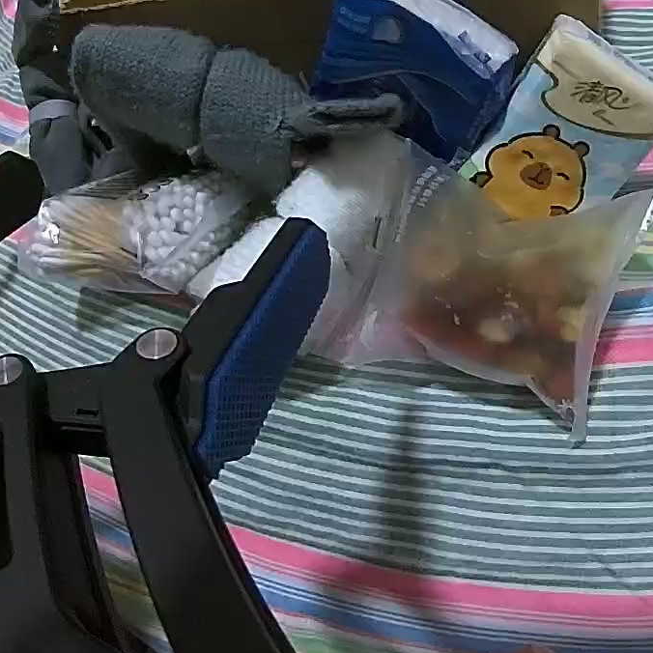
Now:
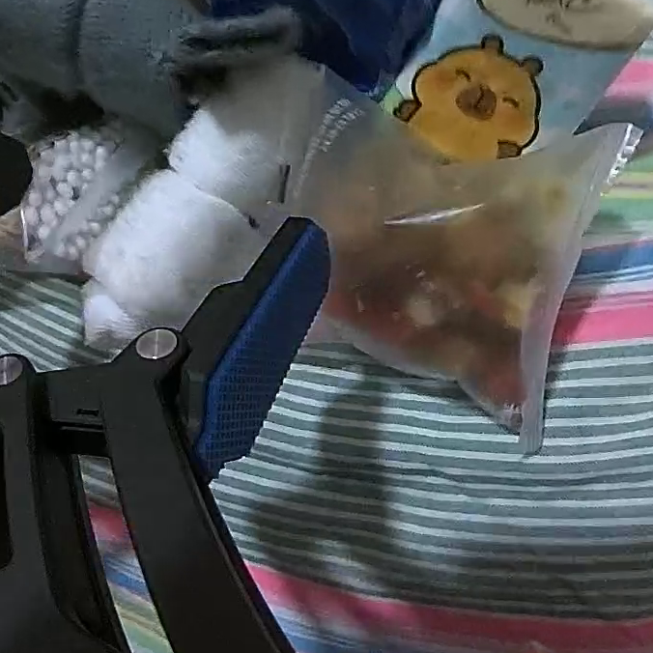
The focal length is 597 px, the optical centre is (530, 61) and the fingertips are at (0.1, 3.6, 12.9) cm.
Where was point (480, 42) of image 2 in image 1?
[542, 130]
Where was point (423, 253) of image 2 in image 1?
[502, 284]
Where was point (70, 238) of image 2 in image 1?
[174, 264]
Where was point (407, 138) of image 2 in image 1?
[482, 200]
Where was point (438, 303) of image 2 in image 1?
[513, 322]
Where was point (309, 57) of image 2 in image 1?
[398, 133]
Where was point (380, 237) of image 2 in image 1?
[460, 272]
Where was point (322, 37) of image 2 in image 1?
[412, 118]
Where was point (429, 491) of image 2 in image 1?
[488, 481]
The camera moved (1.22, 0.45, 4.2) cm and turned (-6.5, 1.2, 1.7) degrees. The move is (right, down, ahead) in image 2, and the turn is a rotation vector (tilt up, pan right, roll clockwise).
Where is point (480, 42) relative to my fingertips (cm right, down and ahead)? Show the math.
Match in image 1: (542, 130)
Lens distortion: small
Without the rotation = (542, 130) rotated by (6.5, -1.2, -1.7) degrees = (530, 62)
Parallax in x = 530 - 480 = 50 px
Pixels from centre = 530 - 530 = 0 px
Depth = (focal length × move right - pixels from centre × move ahead) / parallax = (597 × 1.22 - 0 × 4.2) / 50 = (728.34 - 0) / 50 = 728.34 / 50 = 14.6 cm
Right of the camera = (x - centre x) × depth / focal length = (480 - 530) × 14.6 / 597 = -1.2 cm
Down from the camera = (y - centre y) × depth / focal length = (42 - 61) × 14.6 / 597 = -0.5 cm
Offset = (right, down, depth) - fingertips = (-1.2, -0.5, 14.6) - (0.1, 3.6, 12.9) = (-1.3, -4.1, 1.7) cm
Would closing now pinch that exact spot? no
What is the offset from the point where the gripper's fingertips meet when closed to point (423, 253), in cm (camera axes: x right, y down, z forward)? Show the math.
Match in image 1: (502, 284)
Lens distortion: small
Without the rotation = (502, 284) rotated by (6.5, -1.2, -1.7) degrees = (496, 211)
Parallax in x = 496 - 423 = 73 px
Pixels from centre = 496 - 530 = -34 px
Depth = (focal length × move right - pixels from centre × move ahead) / parallax = (597 × 1.22 - (-34) × 4.2) / 73 = (728.34 - (-142.8)) / 73 = 871.14 / 73 = 11.9 cm
Right of the camera ≈ -2.2 cm
Down from the camera ≈ 4.0 cm
Offset = (right, down, depth) - fingertips = (-2.2, 4.0, 11.9) - (0.1, 3.6, 12.9) = (-2.3, 0.4, -1.0) cm
Would closing now pinch that exact spot? maybe
